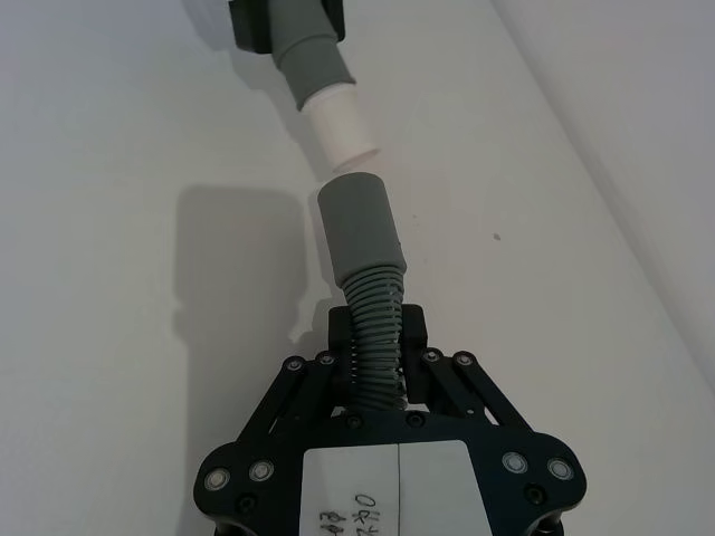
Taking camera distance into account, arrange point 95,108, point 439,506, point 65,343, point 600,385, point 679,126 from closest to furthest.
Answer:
point 439,506
point 65,343
point 95,108
point 600,385
point 679,126

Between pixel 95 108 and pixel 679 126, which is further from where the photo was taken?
pixel 679 126

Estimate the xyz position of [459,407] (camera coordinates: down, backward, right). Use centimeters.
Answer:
(4.2, -13.1, 3.0)

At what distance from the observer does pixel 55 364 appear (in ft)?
0.427

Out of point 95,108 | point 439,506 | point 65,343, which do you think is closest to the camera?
point 439,506

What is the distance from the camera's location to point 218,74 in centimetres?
21.0

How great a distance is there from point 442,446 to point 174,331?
99 mm

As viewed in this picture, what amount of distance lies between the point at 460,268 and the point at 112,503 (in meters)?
0.194

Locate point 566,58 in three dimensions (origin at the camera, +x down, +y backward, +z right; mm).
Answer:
(-208, -433, 206)

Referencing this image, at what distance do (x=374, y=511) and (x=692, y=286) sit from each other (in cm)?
40.6

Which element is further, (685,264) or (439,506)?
(685,264)

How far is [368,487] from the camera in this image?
99mm

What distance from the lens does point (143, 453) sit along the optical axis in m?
0.133

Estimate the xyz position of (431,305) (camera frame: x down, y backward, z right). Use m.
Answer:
(0.019, -0.225, 0.037)

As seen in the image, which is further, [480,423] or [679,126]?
[679,126]

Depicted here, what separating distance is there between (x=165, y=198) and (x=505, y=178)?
0.245m

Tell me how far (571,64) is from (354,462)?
46.2 cm

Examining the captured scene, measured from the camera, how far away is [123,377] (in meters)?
0.140

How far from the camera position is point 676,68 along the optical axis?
1.193 feet

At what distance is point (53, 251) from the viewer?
14.2 centimetres

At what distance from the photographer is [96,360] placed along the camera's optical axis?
5.41 inches

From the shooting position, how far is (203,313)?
16.0 centimetres

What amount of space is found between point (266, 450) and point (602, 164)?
0.432 metres
